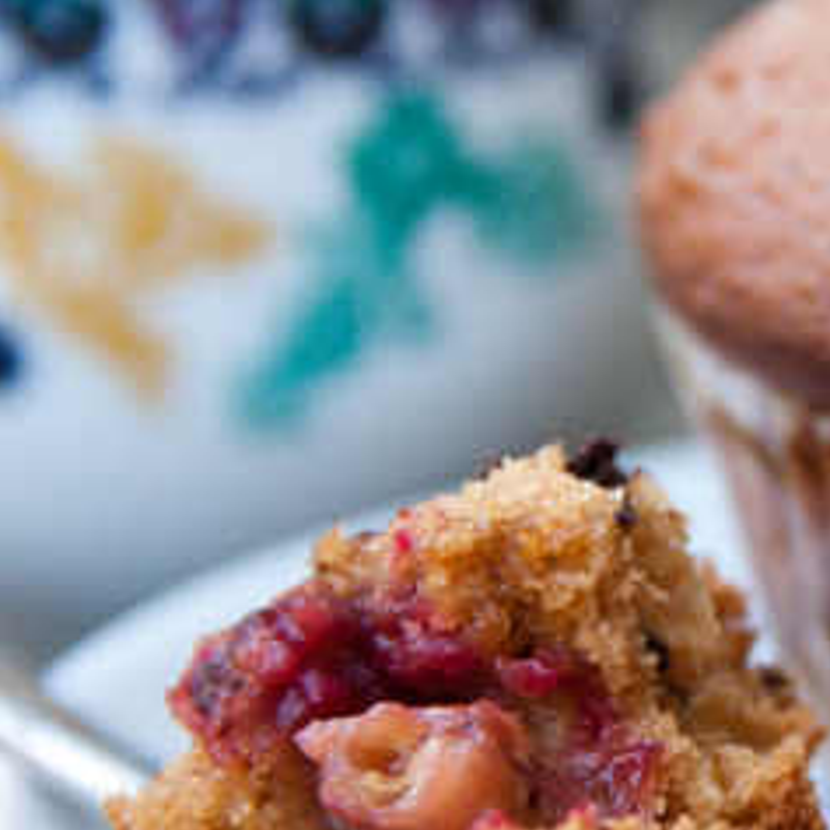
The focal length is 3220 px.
the muffin at (495, 789) depth estimate (cm): 15.9
